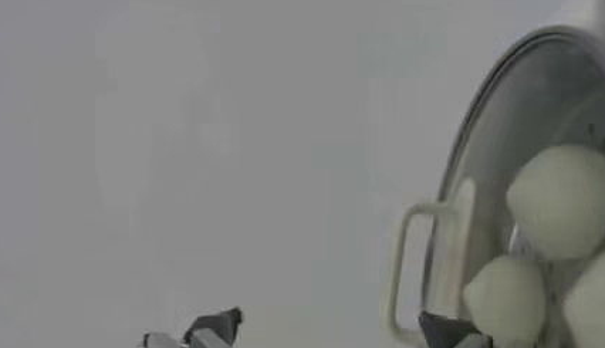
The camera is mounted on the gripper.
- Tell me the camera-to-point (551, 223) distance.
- Approximately 30.9 cm.
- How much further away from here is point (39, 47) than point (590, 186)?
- Approximately 34.1 cm.
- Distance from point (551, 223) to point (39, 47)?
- Approximately 64.8 cm.
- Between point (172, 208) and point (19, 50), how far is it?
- Approximately 29.4 cm.
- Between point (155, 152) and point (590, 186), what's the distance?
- Approximately 50.8 cm.
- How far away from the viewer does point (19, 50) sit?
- Approximately 63.9 cm.
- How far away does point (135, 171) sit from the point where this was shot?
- Approximately 62.7 cm.
